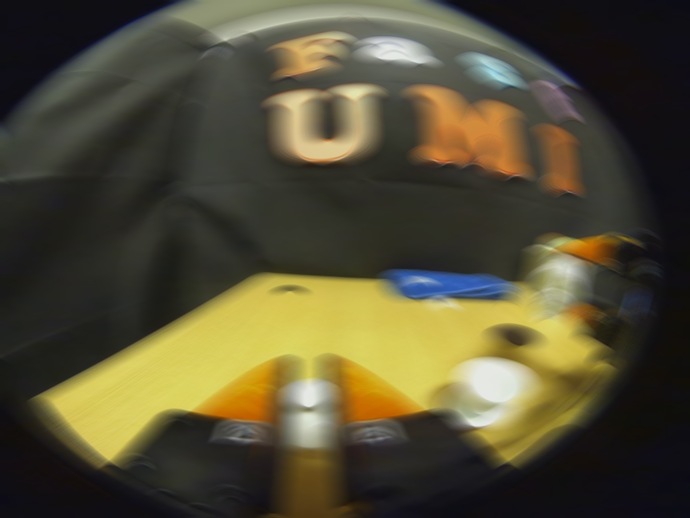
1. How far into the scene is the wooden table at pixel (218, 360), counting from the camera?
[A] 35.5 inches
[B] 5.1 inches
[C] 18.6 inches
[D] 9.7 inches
D
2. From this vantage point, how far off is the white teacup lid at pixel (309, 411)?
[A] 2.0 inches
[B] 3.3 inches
B
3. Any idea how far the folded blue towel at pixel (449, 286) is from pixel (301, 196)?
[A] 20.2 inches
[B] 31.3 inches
A
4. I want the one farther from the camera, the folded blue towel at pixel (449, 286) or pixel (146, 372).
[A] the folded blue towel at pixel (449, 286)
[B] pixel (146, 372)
A
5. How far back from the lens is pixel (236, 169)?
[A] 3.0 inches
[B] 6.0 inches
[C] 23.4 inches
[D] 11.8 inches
C
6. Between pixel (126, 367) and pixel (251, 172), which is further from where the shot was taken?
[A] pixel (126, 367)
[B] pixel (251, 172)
B
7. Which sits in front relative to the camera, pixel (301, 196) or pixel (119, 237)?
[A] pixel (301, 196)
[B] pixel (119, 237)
B
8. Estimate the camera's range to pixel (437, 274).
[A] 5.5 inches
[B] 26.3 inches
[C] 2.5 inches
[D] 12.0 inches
B
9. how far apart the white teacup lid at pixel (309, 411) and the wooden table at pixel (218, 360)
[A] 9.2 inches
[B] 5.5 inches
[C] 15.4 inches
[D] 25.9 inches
A
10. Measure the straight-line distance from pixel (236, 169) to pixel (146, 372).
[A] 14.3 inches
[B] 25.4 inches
B
